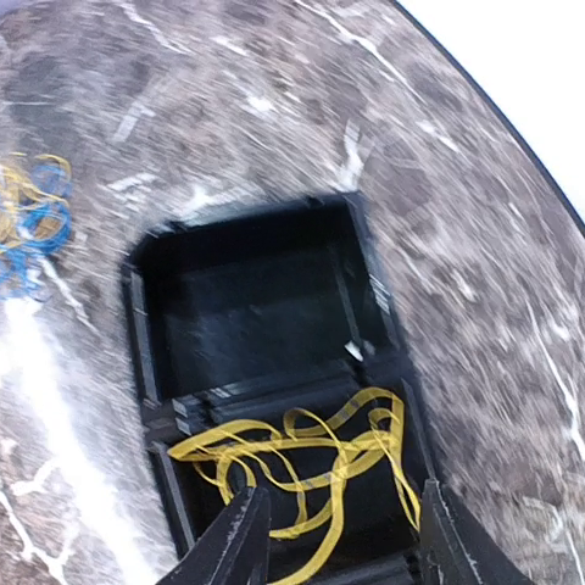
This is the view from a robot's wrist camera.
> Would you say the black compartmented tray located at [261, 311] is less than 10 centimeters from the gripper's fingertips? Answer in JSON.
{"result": false}
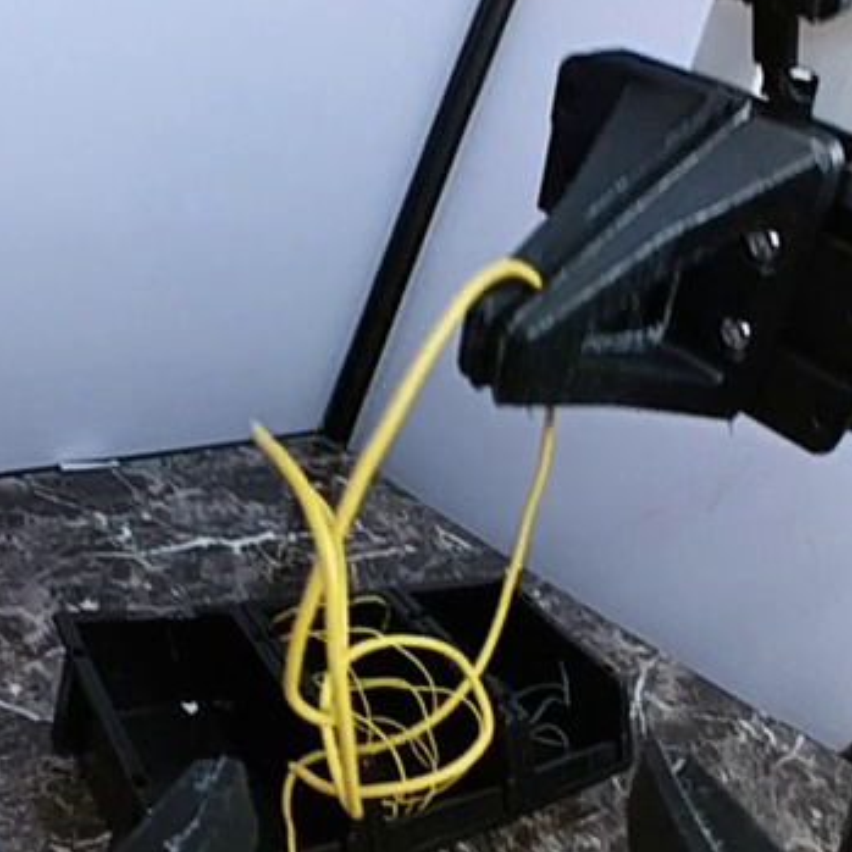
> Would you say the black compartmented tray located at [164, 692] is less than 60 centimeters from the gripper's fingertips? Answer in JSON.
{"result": true}
